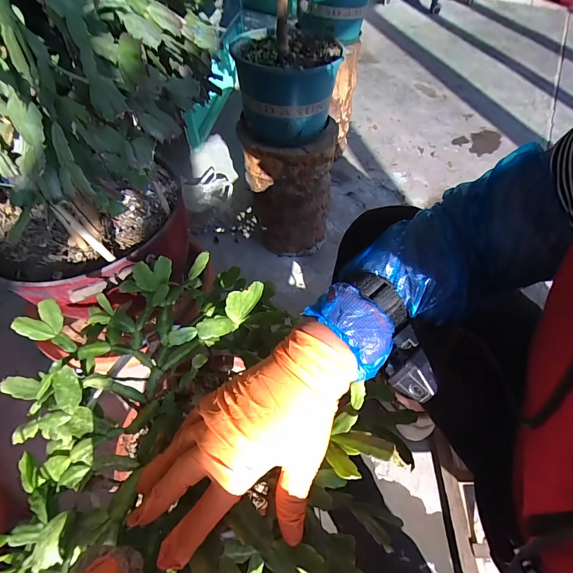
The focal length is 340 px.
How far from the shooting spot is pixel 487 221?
26.5 centimetres

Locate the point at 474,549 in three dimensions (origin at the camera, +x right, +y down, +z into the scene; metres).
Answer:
(0.288, 0.404, 0.516)

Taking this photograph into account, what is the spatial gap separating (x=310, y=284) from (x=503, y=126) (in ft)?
3.746

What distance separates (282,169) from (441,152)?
803mm

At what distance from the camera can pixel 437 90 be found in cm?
152.9

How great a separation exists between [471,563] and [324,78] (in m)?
0.836

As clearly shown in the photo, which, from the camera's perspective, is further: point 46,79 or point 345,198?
point 345,198

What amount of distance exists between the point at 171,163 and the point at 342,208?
1.901 feet

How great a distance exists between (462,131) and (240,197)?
93.1 centimetres

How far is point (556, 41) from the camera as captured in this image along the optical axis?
185.4 cm

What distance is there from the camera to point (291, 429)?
24.6 centimetres

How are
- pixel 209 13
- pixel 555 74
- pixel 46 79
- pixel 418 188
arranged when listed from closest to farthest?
pixel 46 79 < pixel 209 13 < pixel 418 188 < pixel 555 74

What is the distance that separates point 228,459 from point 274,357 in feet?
0.260

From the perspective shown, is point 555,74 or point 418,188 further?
point 555,74

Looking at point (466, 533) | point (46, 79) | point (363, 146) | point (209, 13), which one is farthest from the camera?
point (363, 146)

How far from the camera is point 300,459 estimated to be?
251 millimetres

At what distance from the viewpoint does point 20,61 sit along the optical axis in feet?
1.033

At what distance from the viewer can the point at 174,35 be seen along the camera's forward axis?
35.7 centimetres

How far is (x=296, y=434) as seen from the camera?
24.8cm

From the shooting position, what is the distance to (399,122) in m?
1.383

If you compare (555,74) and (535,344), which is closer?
(535,344)

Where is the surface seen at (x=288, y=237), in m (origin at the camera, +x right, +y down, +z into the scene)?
(0.006, -0.126, 0.869)

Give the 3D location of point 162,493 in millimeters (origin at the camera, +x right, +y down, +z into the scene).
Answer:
(-91, 152, 247)
